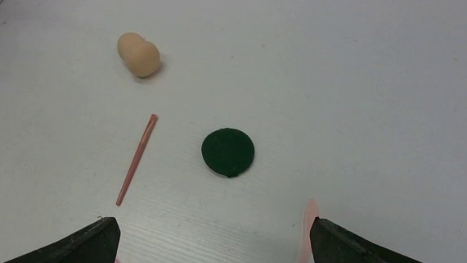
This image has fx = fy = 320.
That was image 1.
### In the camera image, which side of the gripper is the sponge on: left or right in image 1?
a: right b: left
b

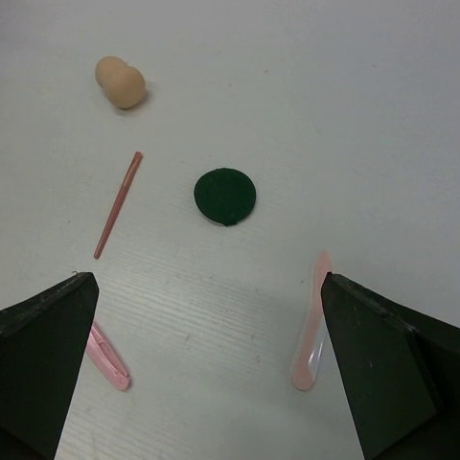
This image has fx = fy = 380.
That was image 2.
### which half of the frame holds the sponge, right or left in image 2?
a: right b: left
b

